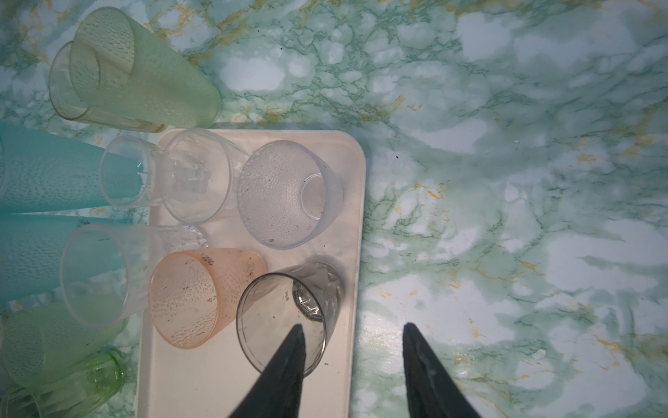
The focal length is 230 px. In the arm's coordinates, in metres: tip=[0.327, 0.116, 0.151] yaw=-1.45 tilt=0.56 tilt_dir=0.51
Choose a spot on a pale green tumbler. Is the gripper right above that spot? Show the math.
Pale green tumbler: pixel (133, 79)
Spot straight below the gripper: (382, 263)
Error right in the image ≈ -0.192 m
Error up in the image ≈ 0.148 m
Image right, in the arm's axes = (cos(yaw), sin(yaw)) = (cos(-1.45), sin(-1.45)) = (0.121, -0.993)
Image up, in the arm's axes = (-sin(yaw), cos(yaw)) = (0.993, 0.121)
Move = error right × image right + error up × image up = -0.192 × (0.121, -0.993) + 0.148 × (0.993, 0.121) = (0.124, 0.209) m
Goal = tip + move = (0.327, 0.116) + (0.124, 0.209) = (0.451, 0.325) m
Length of the move = √(0.124² + 0.209²) = 0.243 m
Lined up (within 0.02 m)? 0.243 ≥ 0.02, so no
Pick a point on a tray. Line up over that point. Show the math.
Tray: pixel (198, 382)
Spot straight below the gripper: (382, 263)
Error right in the image ≈ -0.222 m
Error up in the image ≈ -0.143 m
Image right, in the arm's axes = (cos(yaw), sin(yaw)) = (cos(-1.45), sin(-1.45)) = (0.121, -0.993)
Image up, in the arm's axes = (-sin(yaw), cos(yaw)) = (0.993, 0.121)
Move = error right × image right + error up × image up = -0.222 × (0.121, -0.993) + (-0.143) × (0.993, 0.121) = (-0.169, 0.203) m
Goal = tip + move = (0.327, 0.116) + (-0.169, 0.203) = (0.158, 0.319) m
Length of the move = √((-0.169)² + 0.203²) = 0.264 m
Lined up already (within 0.02 m)? 0.264 ≥ 0.02, so no
